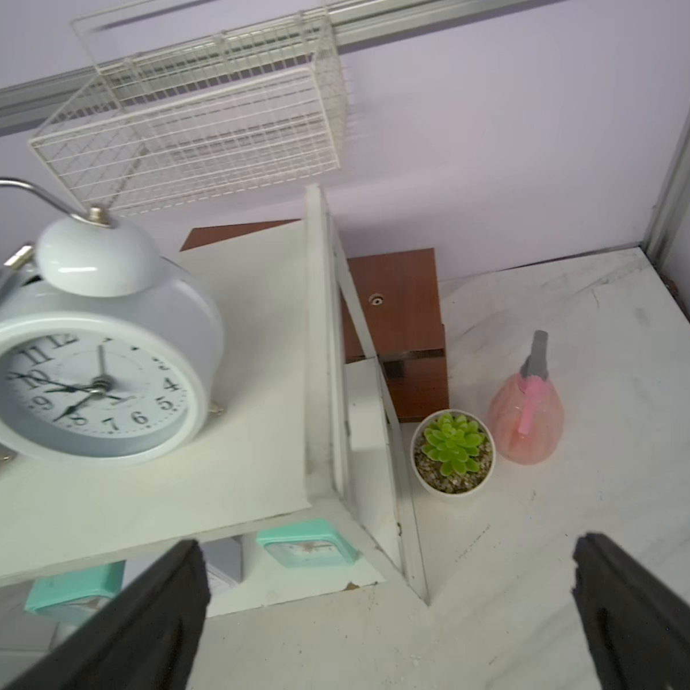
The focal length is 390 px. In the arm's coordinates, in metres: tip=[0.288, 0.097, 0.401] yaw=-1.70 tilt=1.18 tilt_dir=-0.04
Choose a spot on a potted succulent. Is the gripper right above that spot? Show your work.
Potted succulent: pixel (453, 452)
Going straight down, the gripper lands at: (467, 661)
Offset right in the picture: about 0.010 m, ignoring height (the point only appears left of the landing spot because of the viewpoint)
Offset up in the picture: about 0.151 m
Picture right, in the arm's axes = (cos(yaw), sin(yaw)) = (cos(-1.70), sin(-1.70)) = (-0.129, -0.992)
Picture up, in the arm's axes = (-sin(yaw), cos(yaw)) = (0.992, -0.129)
Move = offset right * picture right + offset up * picture up = 0.010 * (-0.129, -0.992) + 0.151 * (0.992, -0.129) = (0.149, -0.029) m
Target = tip + move = (0.288, 0.097) + (0.149, -0.029) = (0.437, 0.068) m
Length of the move = sqrt(0.149^2 + (-0.029)^2) = 0.152 m
Lined up (within 0.02 m)? 0.152 >= 0.02, so no
